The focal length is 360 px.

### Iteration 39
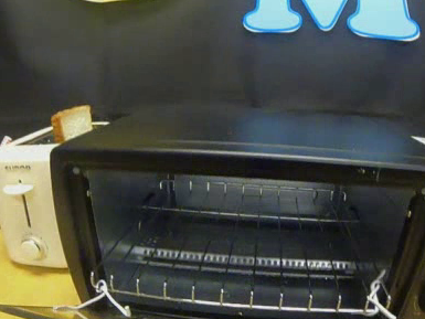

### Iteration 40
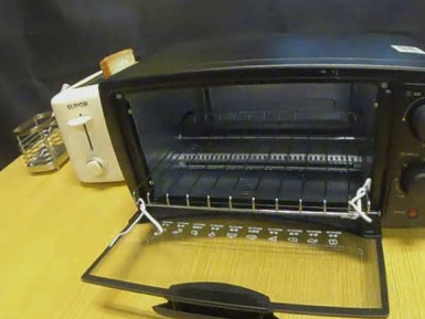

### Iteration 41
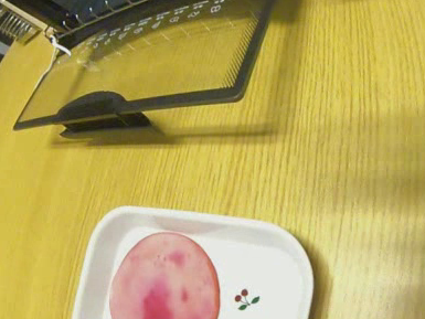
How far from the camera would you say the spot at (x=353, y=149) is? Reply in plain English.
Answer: 16.8 centimeters.
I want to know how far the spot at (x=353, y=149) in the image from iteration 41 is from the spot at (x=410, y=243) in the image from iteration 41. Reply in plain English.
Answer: It comes to 6.0 centimeters.
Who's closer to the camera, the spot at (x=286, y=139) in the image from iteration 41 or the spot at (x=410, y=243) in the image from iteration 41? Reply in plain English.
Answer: The spot at (x=410, y=243) in the image from iteration 41 is closer.
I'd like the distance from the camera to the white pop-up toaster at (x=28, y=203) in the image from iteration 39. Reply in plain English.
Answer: Its depth is about 31.8 centimeters.
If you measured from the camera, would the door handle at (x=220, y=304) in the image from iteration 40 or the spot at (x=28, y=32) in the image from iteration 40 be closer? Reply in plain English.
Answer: The door handle at (x=220, y=304) in the image from iteration 40, by the look of it.
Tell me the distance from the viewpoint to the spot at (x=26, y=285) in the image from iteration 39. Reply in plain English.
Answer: It's roughly 30.6 centimeters from the lens.
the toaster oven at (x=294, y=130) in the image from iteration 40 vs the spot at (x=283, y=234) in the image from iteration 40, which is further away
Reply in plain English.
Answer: The toaster oven at (x=294, y=130) in the image from iteration 40 is deeper.
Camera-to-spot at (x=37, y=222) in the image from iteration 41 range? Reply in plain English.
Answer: About 29.6 centimeters.
